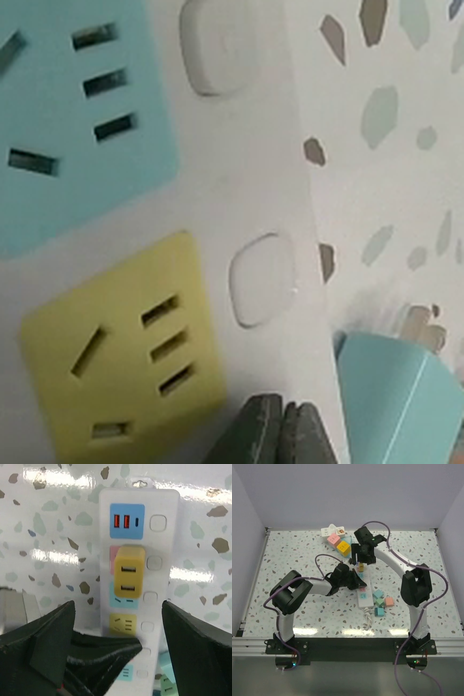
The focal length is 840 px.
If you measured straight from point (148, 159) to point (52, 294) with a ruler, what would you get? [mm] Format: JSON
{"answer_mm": 24}
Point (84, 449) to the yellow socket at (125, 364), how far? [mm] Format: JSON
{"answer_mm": 14}
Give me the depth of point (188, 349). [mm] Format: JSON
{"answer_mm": 135}
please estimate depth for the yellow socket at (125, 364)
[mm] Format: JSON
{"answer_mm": 126}
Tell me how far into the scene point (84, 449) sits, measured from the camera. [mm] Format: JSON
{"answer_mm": 122}
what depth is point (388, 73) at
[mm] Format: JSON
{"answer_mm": 225}
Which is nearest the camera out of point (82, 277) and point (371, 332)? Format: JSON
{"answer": "point (82, 277)"}
